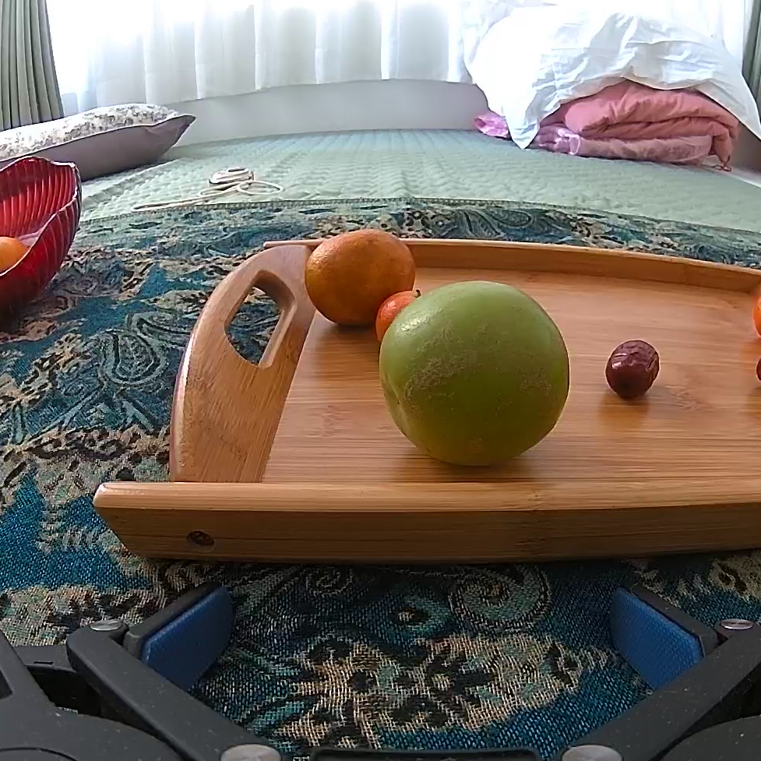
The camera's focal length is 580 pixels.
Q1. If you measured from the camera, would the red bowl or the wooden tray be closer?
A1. the wooden tray

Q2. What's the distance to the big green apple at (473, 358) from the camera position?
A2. 16.0 cm

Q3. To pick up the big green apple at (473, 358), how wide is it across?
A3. 5.6 cm

